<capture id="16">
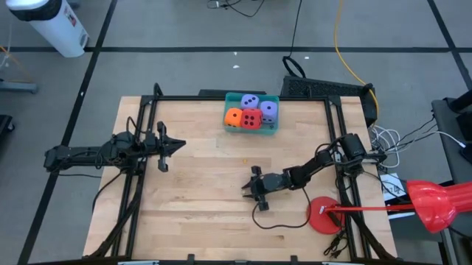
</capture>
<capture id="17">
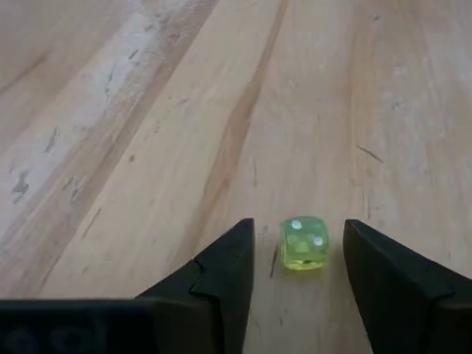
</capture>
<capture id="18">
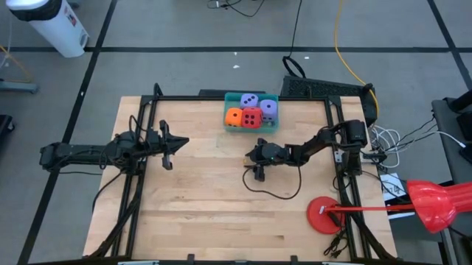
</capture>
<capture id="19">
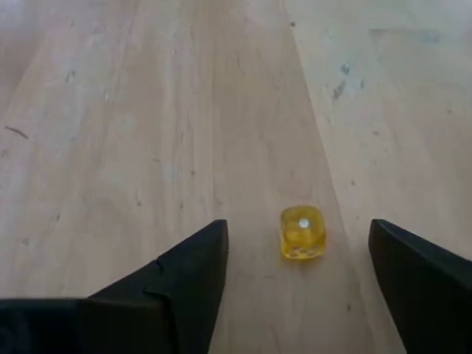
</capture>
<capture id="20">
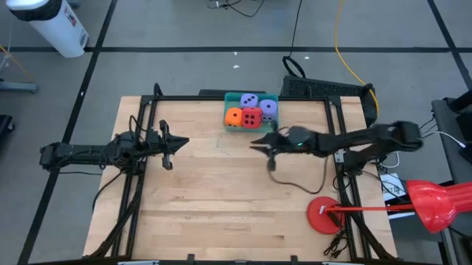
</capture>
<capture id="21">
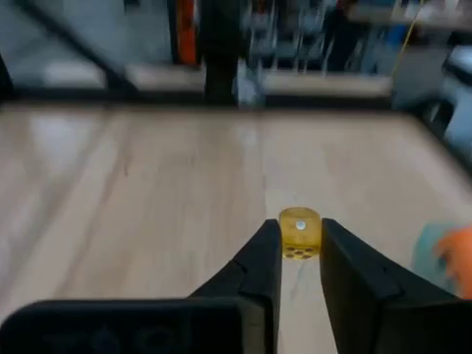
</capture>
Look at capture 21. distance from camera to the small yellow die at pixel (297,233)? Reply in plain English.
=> 10cm from the camera.
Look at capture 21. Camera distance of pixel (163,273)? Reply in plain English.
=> Approximately 31cm.
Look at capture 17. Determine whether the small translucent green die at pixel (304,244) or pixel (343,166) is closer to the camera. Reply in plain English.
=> Going with the small translucent green die at pixel (304,244).
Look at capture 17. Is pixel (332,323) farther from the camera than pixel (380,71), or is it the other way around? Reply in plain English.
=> Pixel (380,71) is the farther one.
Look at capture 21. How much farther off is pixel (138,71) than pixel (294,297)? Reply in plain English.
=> It's 36cm farther away.
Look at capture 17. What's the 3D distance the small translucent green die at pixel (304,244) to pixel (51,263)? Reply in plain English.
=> It comes to 8cm.
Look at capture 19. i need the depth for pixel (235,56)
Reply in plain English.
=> I'd estimate 17cm.
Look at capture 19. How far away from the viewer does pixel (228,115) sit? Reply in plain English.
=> The camera is 15cm from pixel (228,115).
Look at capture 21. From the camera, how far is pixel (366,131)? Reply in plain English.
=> Depth: 53cm.
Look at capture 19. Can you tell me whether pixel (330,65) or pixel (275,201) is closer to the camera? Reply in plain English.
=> Pixel (275,201) is the nearer one.
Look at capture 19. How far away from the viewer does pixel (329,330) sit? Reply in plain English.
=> Estimated at 9cm.
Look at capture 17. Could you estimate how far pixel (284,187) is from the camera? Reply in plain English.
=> Around 12cm.
